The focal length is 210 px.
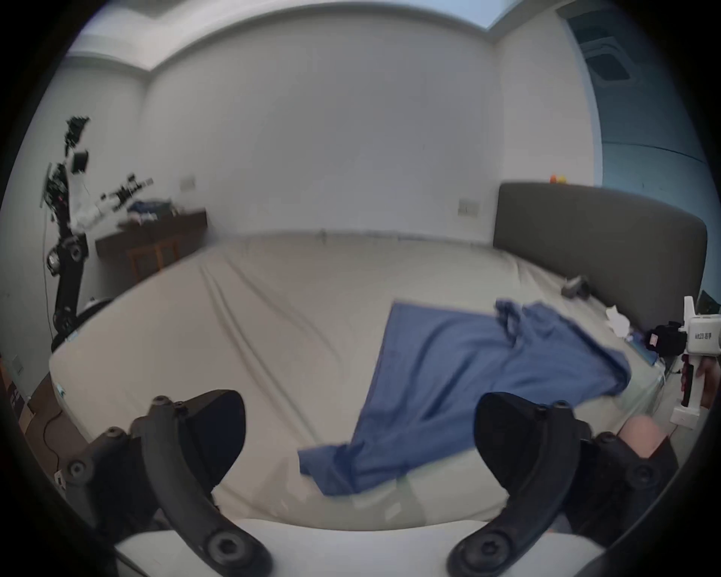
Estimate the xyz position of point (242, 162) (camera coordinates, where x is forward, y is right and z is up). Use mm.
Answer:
(1184, -831, 894)

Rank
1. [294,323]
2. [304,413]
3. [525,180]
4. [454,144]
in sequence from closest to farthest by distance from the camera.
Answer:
[304,413] → [294,323] → [525,180] → [454,144]

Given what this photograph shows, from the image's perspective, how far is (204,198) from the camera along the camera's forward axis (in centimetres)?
126.3

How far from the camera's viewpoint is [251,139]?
3.666ft

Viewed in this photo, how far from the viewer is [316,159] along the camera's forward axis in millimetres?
1223

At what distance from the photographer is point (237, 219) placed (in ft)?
4.455

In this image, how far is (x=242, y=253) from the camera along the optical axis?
0.947 m

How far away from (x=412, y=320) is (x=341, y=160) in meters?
1.214

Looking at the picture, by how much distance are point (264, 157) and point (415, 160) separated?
40.38 inches

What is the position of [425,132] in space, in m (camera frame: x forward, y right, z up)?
(1.151, 0.435, 1.059)

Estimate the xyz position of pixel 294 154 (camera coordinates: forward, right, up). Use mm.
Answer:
(1196, -437, 896)

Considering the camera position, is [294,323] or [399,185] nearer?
[294,323]

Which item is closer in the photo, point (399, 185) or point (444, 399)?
point (444, 399)

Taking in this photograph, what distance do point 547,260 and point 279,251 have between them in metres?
1.433

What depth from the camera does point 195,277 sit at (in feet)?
2.183

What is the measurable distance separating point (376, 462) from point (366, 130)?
1.562 metres

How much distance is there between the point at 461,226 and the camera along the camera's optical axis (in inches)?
56.43

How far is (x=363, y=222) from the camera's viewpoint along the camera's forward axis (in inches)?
55.58

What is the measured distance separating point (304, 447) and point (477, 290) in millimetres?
644

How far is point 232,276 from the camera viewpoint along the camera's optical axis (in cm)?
67.8

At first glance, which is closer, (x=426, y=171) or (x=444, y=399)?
(x=444, y=399)

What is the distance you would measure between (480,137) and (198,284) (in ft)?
6.198

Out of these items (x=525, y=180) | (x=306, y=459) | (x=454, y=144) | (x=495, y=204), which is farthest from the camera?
(x=495, y=204)
